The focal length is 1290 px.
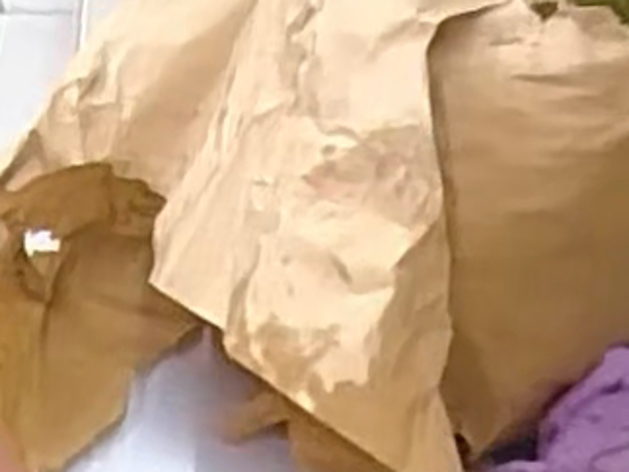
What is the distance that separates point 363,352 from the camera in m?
0.47

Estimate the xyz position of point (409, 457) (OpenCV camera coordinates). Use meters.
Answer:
(0.033, 0.079, 0.470)

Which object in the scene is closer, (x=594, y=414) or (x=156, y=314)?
(x=594, y=414)

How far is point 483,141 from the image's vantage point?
0.50 m

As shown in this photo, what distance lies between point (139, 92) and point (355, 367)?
17.6cm

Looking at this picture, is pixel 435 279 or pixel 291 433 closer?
pixel 435 279

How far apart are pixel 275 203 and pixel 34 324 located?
7.01 inches

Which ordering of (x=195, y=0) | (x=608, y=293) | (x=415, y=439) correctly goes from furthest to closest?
1. (x=195, y=0)
2. (x=608, y=293)
3. (x=415, y=439)

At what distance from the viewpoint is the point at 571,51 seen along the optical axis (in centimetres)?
49.4

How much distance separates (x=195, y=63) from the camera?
589 millimetres

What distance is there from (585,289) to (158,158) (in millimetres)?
196

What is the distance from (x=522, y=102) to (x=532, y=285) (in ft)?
0.23

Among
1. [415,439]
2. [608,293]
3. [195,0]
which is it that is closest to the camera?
[415,439]

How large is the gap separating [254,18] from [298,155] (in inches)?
4.48

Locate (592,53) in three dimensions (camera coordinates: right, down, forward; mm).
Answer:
(102, -68, 492)

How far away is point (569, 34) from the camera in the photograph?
497 mm

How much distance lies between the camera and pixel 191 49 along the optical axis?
588 mm

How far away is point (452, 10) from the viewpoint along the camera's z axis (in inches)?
19.86

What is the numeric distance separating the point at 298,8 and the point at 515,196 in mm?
123

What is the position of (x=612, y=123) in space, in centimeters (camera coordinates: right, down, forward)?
(10.8, -4.1, 48.7)

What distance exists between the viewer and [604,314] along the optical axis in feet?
1.73

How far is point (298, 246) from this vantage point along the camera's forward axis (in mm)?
485
